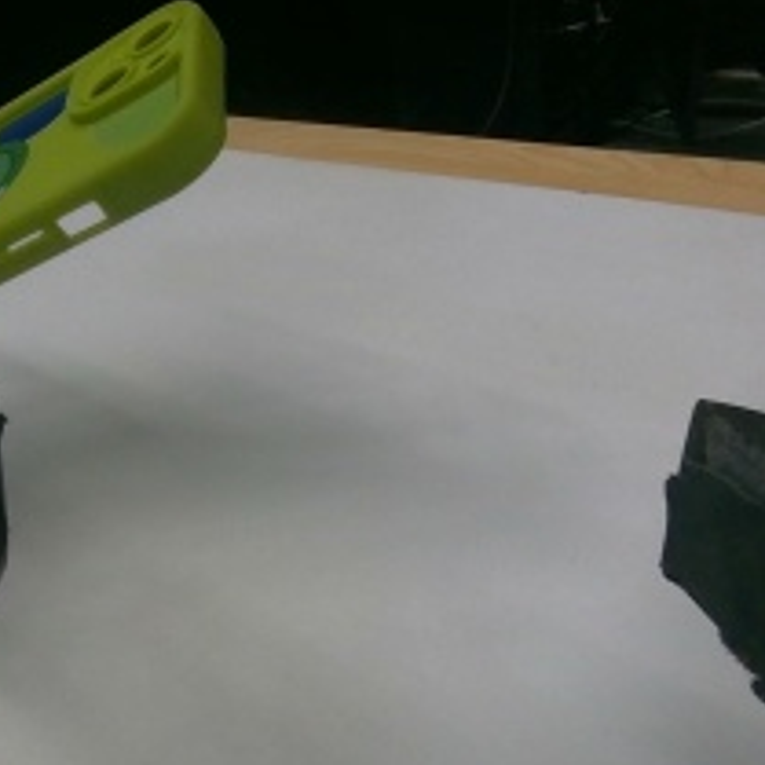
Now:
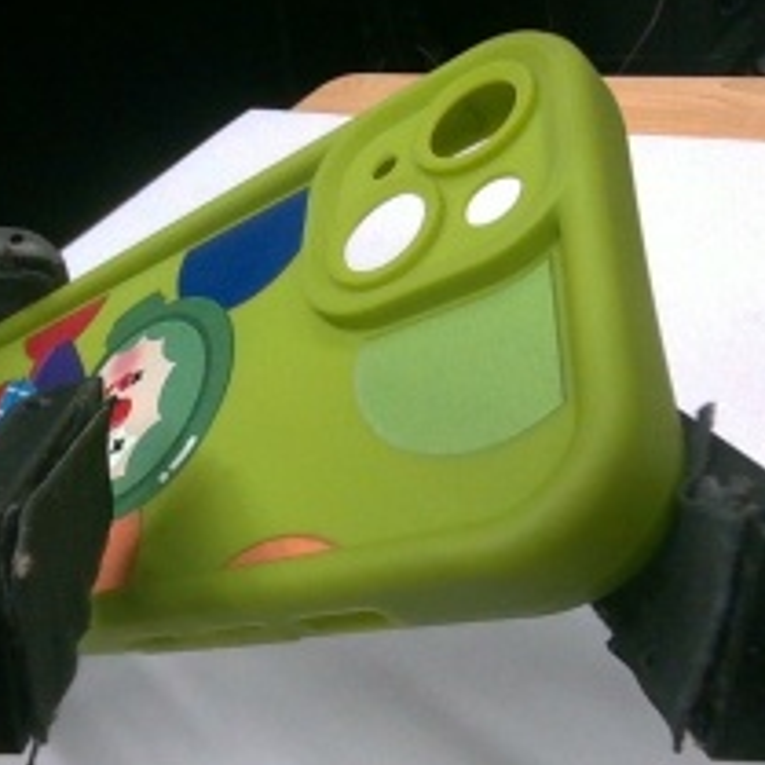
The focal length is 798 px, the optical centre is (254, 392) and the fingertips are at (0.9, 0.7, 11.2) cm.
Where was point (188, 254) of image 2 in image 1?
[1, 128]
